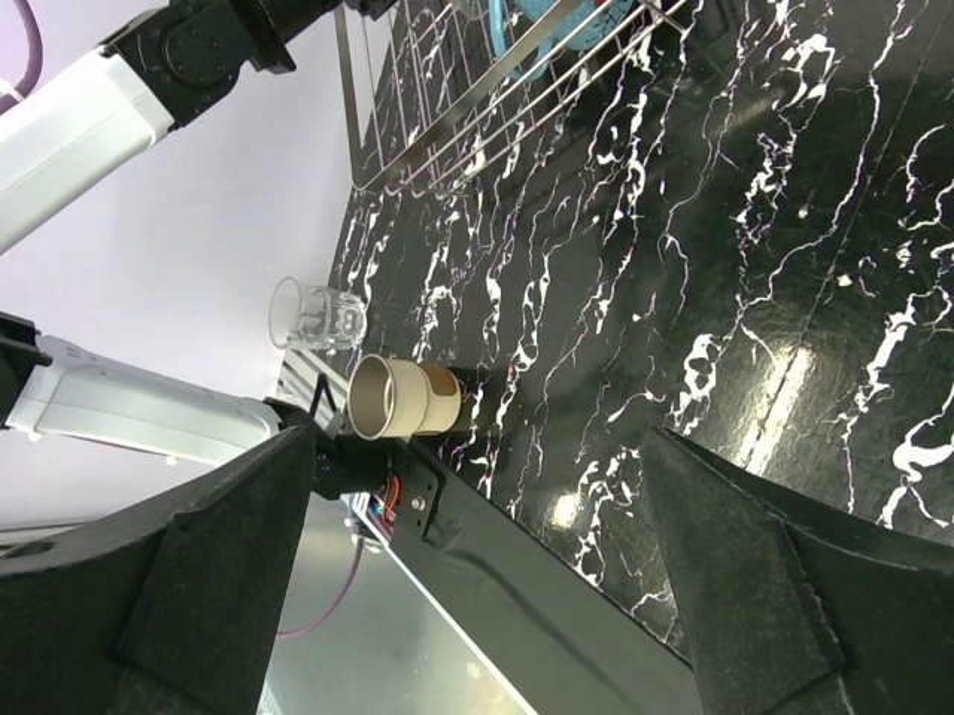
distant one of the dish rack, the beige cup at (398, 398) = The beige cup.
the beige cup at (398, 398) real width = 0.069 m.
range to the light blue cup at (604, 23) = 0.419 m.
